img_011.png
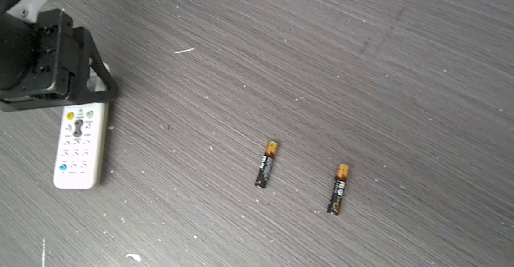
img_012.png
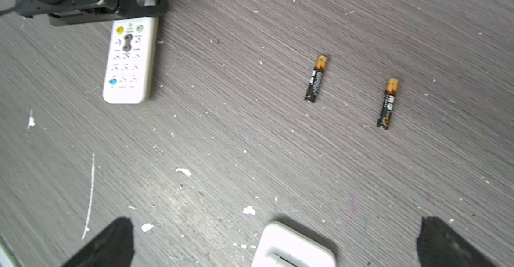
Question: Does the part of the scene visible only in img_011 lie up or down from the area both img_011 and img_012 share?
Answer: Up

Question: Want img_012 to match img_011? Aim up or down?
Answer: Up

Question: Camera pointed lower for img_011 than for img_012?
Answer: No

